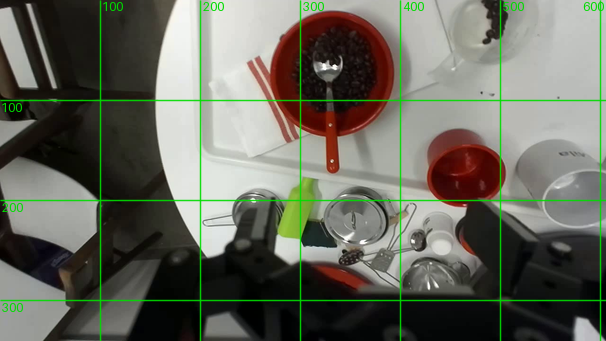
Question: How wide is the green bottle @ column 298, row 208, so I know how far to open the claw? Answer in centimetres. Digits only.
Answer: 4.4

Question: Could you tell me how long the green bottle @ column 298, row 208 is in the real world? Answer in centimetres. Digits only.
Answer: 11.2

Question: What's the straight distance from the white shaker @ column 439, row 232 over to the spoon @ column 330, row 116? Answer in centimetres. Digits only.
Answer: 24.5

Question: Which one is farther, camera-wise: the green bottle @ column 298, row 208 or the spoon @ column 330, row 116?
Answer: green bottle

